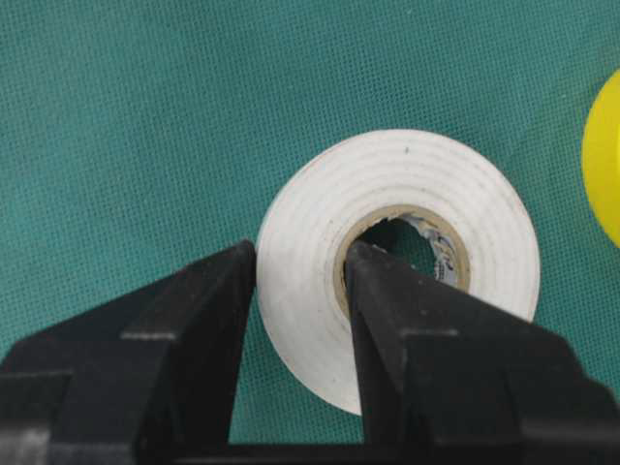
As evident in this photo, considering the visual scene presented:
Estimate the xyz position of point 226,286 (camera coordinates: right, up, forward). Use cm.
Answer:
(-1.6, -0.9, 12.5)

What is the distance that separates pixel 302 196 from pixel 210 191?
0.102ft

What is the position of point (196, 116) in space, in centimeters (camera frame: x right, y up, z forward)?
(-3.1, 3.6, 18.1)

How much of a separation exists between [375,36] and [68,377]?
0.144 meters

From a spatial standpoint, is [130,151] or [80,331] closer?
[80,331]

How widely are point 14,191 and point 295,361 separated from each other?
9.0 centimetres

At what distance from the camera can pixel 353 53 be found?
0.615 feet

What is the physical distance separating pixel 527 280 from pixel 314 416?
0.072 meters

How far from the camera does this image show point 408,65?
19.0 centimetres

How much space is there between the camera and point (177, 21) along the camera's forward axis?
0.180 metres

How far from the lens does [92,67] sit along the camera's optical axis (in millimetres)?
177

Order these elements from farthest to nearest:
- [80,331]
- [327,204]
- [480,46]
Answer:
[480,46] → [327,204] → [80,331]

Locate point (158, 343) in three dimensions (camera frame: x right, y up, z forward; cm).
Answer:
(-2.1, -1.4, 8.9)

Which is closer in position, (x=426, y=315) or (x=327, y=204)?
(x=426, y=315)

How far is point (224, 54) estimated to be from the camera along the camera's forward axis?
18.2cm

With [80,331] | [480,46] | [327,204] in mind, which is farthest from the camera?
[480,46]

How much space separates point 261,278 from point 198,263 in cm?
3.2

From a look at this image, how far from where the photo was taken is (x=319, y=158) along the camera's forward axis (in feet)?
0.554

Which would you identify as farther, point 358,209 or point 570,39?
point 570,39

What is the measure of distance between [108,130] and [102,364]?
0.110m

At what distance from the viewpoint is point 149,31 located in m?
0.179

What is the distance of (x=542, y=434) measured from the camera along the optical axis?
78 millimetres

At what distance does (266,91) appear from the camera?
184 mm
